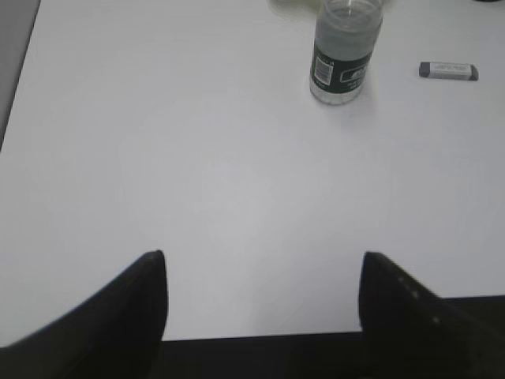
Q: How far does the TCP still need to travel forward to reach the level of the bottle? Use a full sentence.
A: Projected onto the approach axis, the distance from the fingertips to the bottle comes to 26.2 centimetres.
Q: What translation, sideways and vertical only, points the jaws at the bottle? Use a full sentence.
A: Along its own axes, the gripper should go toward the bottle by 7.9 centimetres to the right and 7.4 centimetres up.
